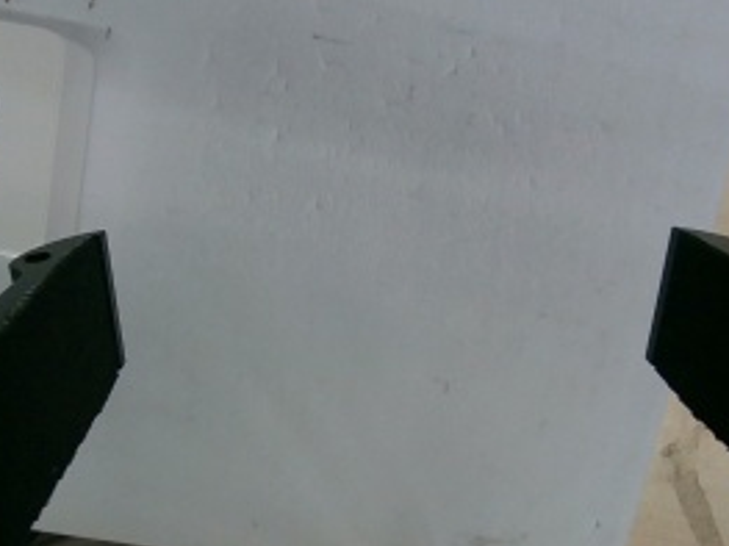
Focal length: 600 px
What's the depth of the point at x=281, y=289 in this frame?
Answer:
About 25.9 cm
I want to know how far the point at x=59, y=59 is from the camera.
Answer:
About 20.8 cm
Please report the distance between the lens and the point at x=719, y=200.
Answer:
About 27.0 cm
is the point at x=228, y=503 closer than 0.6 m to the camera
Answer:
Yes
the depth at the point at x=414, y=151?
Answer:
About 25.4 cm
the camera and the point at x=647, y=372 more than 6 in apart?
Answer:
Yes
